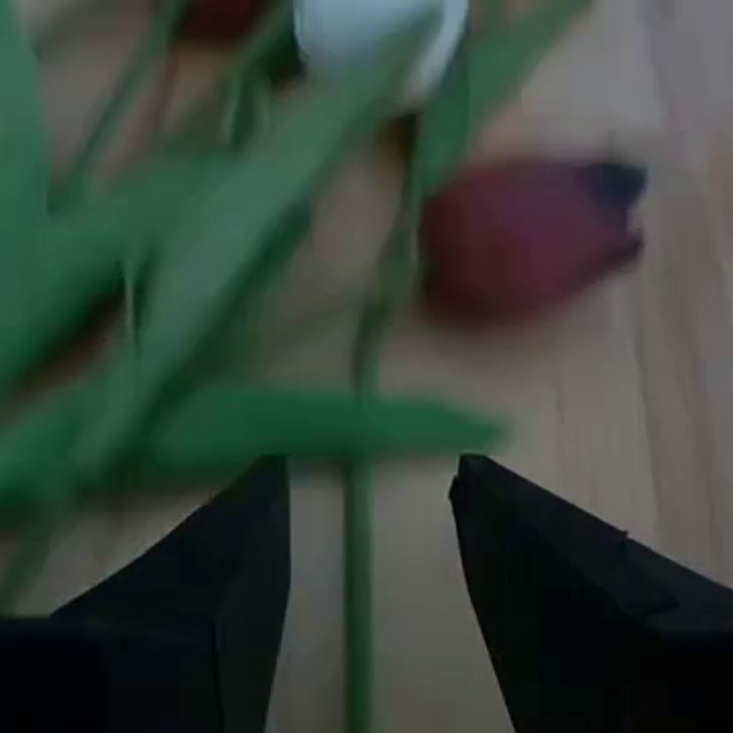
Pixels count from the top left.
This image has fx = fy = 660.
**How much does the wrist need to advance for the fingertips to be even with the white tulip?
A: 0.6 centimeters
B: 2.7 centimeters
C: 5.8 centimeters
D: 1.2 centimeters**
C

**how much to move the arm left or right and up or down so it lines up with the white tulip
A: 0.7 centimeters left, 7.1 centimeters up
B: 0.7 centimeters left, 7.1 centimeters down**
A

